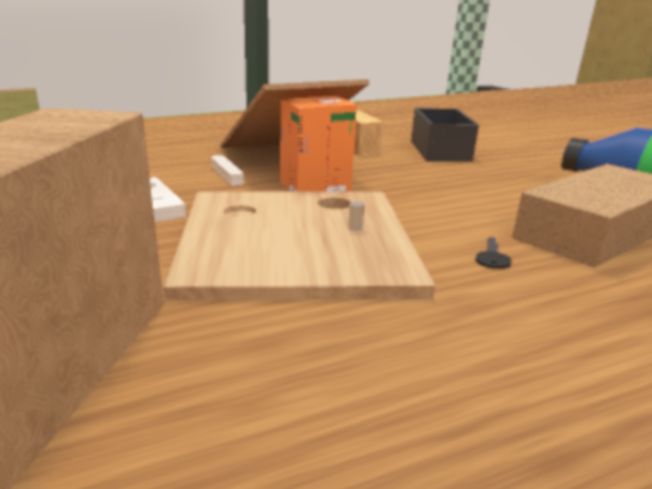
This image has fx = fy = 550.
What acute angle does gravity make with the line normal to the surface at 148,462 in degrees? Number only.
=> 0
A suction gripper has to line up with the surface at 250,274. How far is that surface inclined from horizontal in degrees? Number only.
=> 0
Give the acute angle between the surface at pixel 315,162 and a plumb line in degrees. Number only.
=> 0
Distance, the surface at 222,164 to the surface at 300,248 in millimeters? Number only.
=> 215
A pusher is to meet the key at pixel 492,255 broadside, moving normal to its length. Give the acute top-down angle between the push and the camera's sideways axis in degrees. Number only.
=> 3
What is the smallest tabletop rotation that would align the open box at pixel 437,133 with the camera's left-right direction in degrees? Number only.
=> 87
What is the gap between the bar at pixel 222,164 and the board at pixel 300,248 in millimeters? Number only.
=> 48
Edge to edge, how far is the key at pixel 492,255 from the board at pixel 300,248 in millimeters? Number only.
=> 43
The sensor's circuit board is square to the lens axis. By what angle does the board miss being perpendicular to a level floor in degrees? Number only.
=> 24
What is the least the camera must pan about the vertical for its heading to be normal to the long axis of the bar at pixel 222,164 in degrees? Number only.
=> 64
